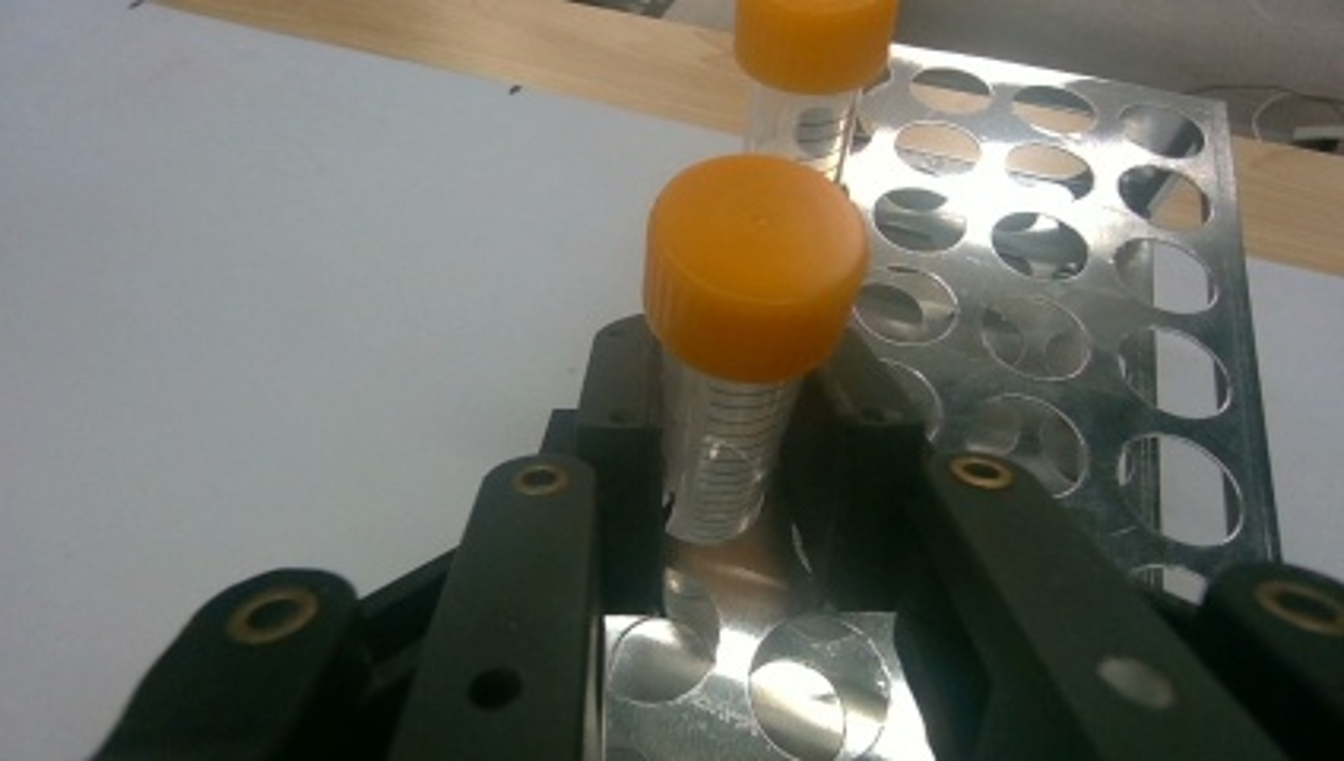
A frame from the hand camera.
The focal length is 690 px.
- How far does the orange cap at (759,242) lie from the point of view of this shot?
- Around 5 centimeters.
